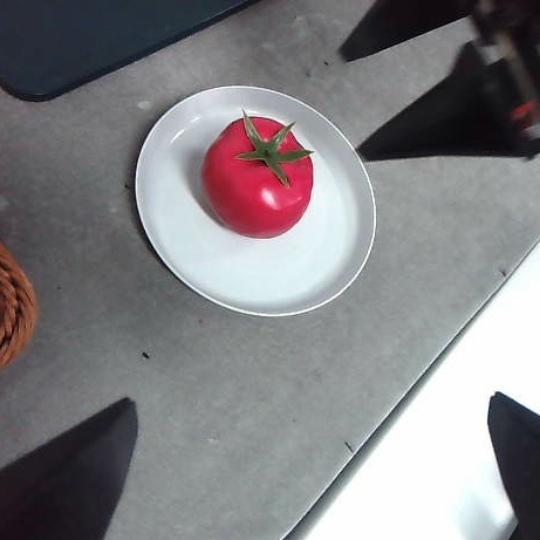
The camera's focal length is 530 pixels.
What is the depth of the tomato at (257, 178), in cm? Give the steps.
Physical size: about 8.5 cm
Edges: (257, 116), (257, 237)
Apparent size = 237 - 116 = 121 px
Depth = focal length * physical size / apparent size = 530 * 8.5 / 121 = 37.2 cm
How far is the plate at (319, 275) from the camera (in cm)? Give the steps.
Physical size: about 18.9 cm
Edges: (166, 112), (344, 290)
Apparent size = sqrt((344 - 166)^2 + (290 - 112)^2) = 252 px
Depth = focal length * physical size / apparent size = 530 * 18.9 / 252 = 39.8 cm
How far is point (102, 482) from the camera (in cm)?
10.5
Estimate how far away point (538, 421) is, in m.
0.10
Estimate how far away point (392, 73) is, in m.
0.51
